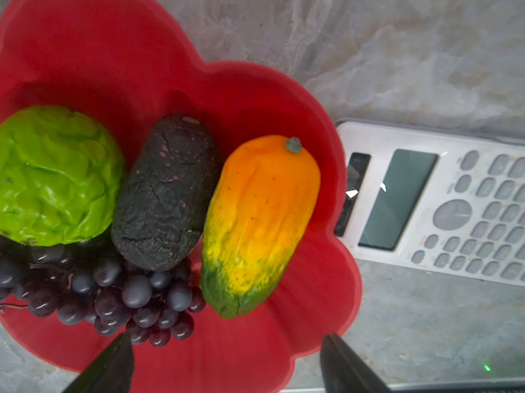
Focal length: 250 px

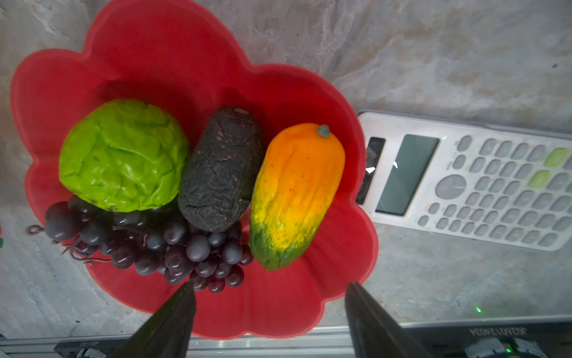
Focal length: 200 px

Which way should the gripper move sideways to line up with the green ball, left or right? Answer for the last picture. left
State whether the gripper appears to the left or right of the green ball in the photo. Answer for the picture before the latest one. right
